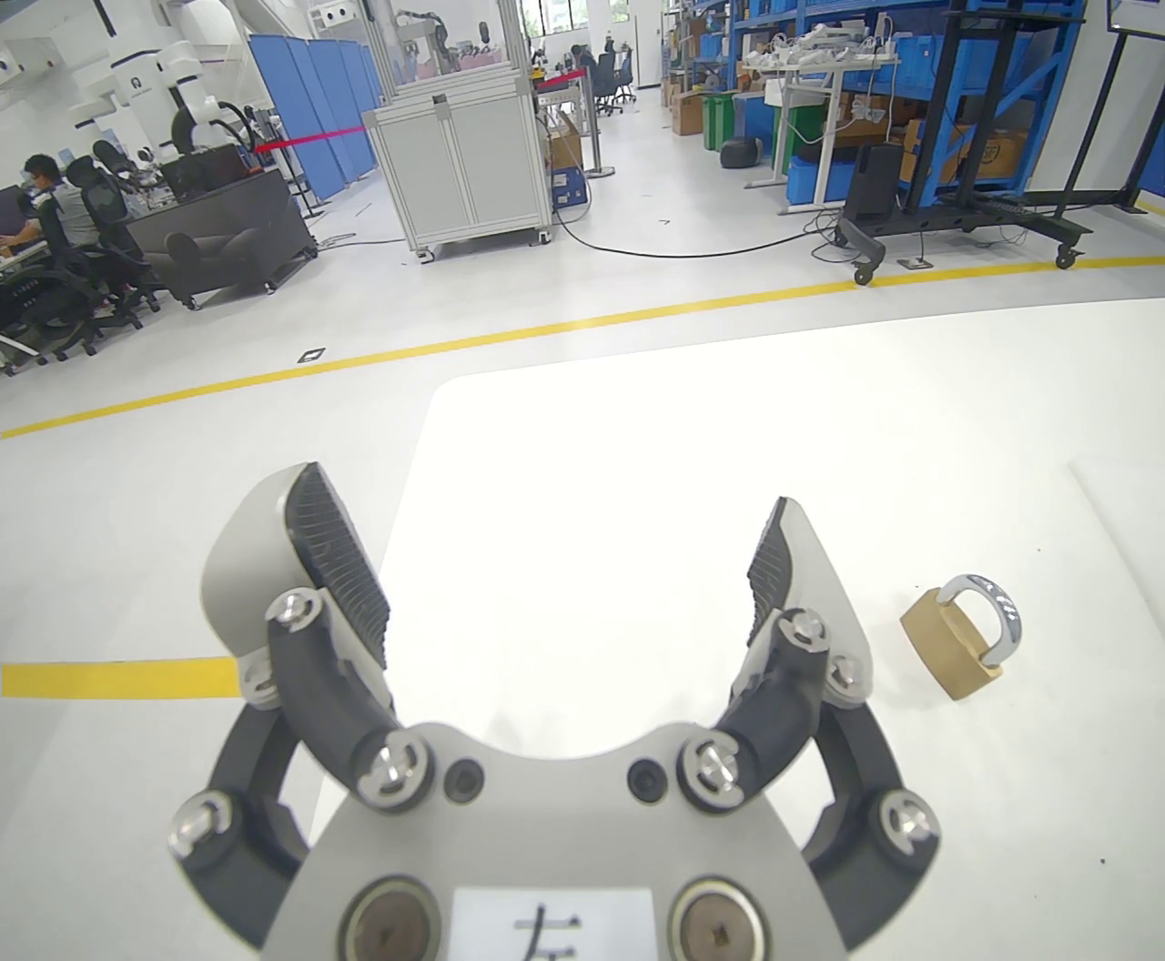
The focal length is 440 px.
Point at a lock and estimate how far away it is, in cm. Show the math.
Location: (960, 641)
Opposite edges: (938, 588), (998, 677)
Size in the image = √((998 - 938)² + (677 - 588)²) = 107 px
Physical size ≈ 4.4 cm
Distance = focal length · physical size / size in the image = 440 · 4.4 / 107 = 18.1 cm
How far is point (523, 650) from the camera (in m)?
0.248
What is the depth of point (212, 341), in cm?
241.2
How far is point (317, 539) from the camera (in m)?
0.093
